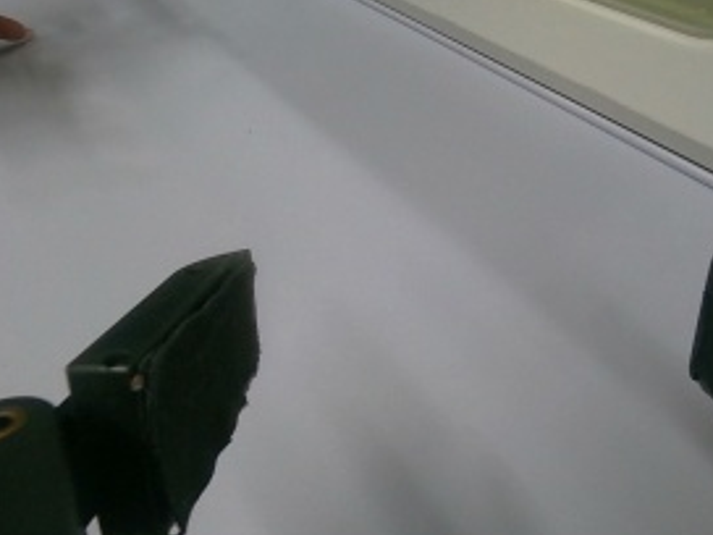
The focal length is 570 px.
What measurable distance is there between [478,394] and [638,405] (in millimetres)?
43

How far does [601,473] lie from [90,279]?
0.619 feet

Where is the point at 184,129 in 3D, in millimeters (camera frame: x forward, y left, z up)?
(282, 81, 66)

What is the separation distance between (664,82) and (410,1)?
0.474 feet

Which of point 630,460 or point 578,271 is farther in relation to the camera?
point 578,271

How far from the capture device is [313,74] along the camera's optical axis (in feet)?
0.966

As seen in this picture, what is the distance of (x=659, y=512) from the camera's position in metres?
0.129

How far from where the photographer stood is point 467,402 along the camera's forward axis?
15.9 centimetres

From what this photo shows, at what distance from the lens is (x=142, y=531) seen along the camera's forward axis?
0.072 metres

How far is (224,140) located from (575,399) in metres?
0.194

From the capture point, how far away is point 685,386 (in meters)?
0.147

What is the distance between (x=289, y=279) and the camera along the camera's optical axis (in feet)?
0.669

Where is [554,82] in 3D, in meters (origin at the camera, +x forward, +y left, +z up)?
(0.233, -0.084, 0.079)

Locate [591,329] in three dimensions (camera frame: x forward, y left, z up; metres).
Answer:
(0.165, -0.071, -0.019)

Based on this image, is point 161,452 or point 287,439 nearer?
point 161,452

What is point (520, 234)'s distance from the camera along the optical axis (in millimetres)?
195

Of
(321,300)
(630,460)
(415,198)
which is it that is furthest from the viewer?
(415,198)

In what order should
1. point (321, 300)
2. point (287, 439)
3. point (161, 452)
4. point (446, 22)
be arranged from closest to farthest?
1. point (161, 452)
2. point (287, 439)
3. point (321, 300)
4. point (446, 22)

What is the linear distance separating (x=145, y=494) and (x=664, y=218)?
18.0 centimetres

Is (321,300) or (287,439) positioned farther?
(321,300)

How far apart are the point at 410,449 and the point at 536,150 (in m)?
0.132

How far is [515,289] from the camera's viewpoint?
0.591ft

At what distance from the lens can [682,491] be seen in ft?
0.428
